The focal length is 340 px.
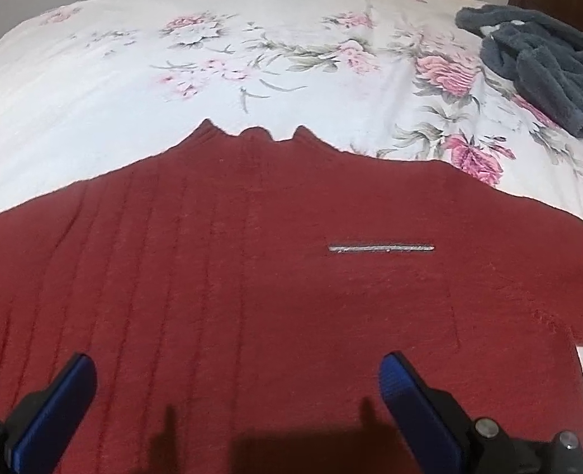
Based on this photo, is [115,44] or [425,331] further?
[115,44]

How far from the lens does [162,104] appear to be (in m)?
0.414

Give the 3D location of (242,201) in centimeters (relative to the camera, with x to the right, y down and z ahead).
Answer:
(-3.9, -3.0, 28.0)

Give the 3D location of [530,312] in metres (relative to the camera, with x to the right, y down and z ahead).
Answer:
(0.188, 0.052, 0.214)

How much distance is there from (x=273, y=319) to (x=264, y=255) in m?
0.052

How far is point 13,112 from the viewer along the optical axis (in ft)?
1.323

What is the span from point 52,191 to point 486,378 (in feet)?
1.332

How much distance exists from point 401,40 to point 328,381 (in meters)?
0.677

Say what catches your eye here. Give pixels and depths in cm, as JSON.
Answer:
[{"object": "dark red ribbed knit sweater", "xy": [237, 287], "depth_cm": 22.2}, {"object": "floral white bedspread", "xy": [126, 63], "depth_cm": 51.0}]

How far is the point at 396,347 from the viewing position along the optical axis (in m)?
0.200

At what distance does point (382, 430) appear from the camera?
16.5 cm

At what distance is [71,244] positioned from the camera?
23.6 cm

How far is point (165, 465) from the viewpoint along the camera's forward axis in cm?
13.9

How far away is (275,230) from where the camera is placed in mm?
260

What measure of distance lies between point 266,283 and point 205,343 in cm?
5.8

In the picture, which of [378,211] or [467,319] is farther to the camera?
[378,211]

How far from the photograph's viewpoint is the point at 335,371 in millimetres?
187

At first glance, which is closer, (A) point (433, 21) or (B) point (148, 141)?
(B) point (148, 141)
